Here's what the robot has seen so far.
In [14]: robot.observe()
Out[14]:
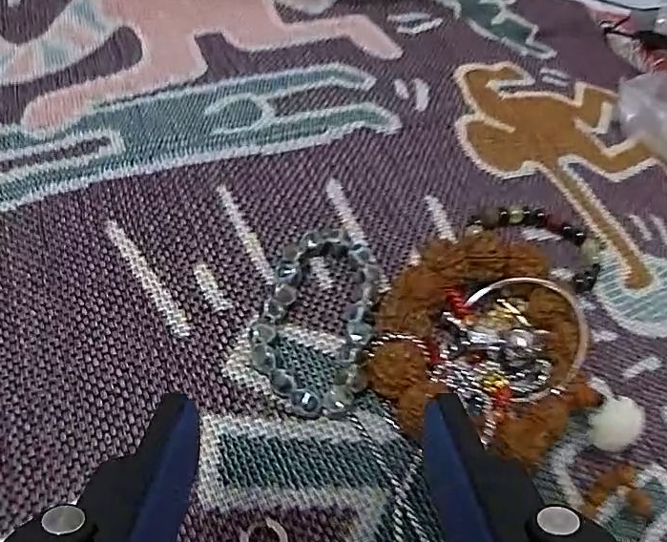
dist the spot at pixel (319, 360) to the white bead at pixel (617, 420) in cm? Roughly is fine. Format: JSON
{"value_cm": 10}
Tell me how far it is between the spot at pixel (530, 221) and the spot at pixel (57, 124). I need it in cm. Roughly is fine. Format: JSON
{"value_cm": 23}
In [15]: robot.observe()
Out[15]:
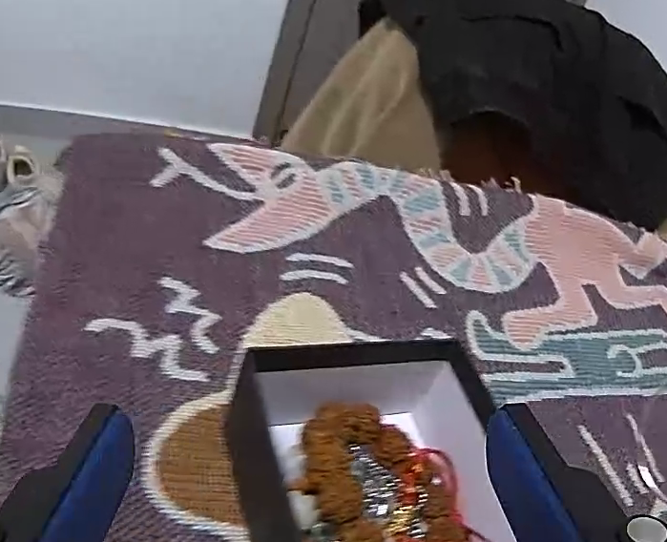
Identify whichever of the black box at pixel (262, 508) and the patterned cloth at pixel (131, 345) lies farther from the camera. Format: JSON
{"value": "patterned cloth"}
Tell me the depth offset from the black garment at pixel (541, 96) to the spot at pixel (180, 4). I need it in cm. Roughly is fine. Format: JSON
{"value_cm": 82}
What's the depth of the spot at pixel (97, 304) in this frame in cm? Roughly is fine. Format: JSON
{"value_cm": 29}
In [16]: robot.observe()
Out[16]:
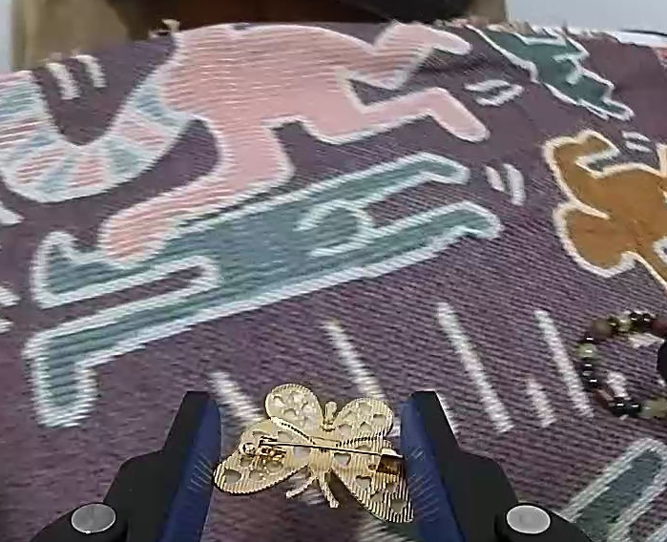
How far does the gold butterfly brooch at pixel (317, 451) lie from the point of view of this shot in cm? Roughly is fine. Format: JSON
{"value_cm": 12}
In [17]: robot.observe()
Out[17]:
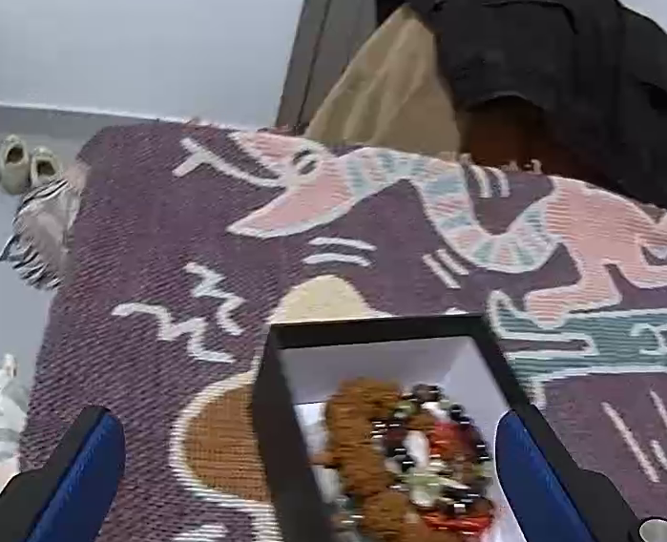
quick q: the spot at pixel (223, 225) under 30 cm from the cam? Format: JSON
{"value": false}
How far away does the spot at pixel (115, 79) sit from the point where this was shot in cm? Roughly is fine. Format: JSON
{"value_cm": 159}
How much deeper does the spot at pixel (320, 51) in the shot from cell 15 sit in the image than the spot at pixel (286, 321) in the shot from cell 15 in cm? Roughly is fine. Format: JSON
{"value_cm": 129}
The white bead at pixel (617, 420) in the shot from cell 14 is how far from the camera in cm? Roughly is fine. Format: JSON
{"value_cm": 17}
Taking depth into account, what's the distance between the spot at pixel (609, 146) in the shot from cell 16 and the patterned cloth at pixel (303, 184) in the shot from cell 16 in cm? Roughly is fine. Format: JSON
{"value_cm": 22}
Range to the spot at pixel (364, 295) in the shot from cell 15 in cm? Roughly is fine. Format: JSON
{"value_cm": 37}
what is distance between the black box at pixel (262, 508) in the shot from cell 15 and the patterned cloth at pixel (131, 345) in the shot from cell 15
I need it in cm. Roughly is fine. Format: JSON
{"value_cm": 11}
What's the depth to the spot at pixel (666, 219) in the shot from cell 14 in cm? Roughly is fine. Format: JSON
{"value_cm": 31}
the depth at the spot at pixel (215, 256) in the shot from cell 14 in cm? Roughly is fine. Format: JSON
{"value_cm": 22}
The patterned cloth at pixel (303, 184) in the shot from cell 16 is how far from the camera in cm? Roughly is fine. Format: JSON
{"value_cm": 29}
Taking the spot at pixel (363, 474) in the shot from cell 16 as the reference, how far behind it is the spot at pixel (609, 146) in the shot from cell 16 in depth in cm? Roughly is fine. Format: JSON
{"value_cm": 24}
